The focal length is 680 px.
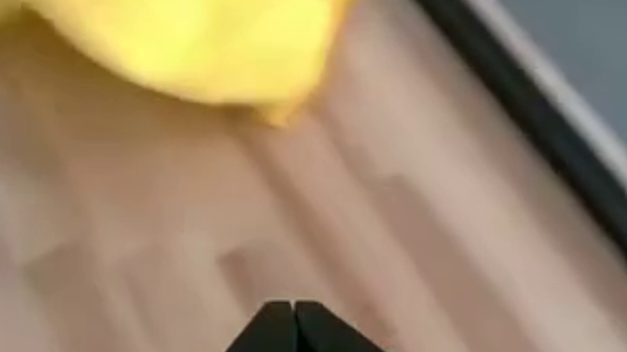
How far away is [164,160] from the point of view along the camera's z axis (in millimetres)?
374

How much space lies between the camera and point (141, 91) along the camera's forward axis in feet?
1.290

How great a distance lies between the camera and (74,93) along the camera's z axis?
38.8cm

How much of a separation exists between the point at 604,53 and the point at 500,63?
1264 mm

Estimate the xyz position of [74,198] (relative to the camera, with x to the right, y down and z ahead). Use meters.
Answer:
(-0.131, 0.012, 0.359)

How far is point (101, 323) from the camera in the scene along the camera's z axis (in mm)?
330

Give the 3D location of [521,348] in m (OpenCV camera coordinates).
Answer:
(0.102, 0.086, 0.347)

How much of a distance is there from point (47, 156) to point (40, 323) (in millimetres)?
96

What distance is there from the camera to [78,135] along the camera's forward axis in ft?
1.235

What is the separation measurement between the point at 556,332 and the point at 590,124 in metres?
0.126

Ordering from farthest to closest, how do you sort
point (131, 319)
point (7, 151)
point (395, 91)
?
1. point (395, 91)
2. point (7, 151)
3. point (131, 319)

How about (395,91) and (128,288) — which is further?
(395,91)

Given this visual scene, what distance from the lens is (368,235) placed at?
1.201 ft

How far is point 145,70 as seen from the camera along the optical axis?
0.337 m

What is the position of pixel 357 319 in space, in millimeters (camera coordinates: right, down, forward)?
(21, 73, 345)

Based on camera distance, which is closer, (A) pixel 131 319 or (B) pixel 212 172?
(A) pixel 131 319

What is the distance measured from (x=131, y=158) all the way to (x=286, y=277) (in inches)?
4.32

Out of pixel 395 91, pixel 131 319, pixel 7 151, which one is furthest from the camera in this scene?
pixel 395 91

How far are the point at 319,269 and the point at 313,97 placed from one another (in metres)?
0.105

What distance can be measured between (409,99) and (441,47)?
43mm

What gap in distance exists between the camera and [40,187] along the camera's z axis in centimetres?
36.0

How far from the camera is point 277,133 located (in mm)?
389
